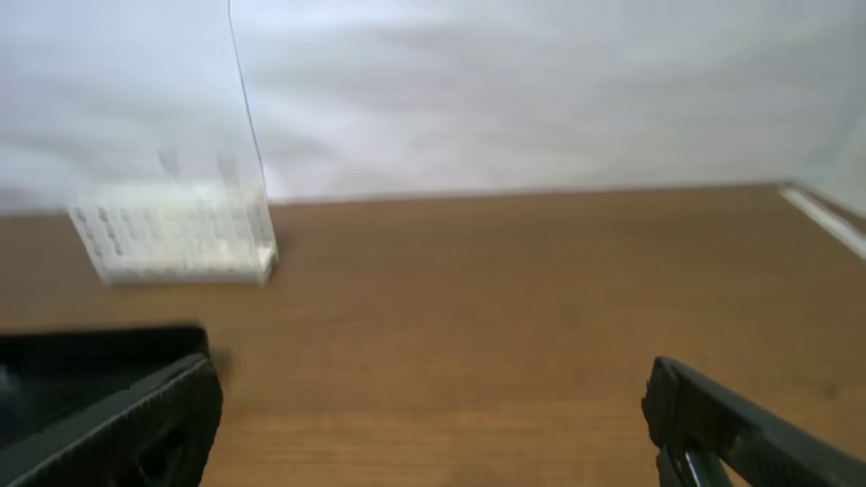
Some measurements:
<question>How far should the hand move laterally to line up with the white perforated plastic rack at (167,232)?</question>
<answer>left: 0.283 metres</answer>
<question>Would the hand remain short of the white perforated plastic rack following a 0.7 metres forward move along its axis?</question>
<answer>no</answer>
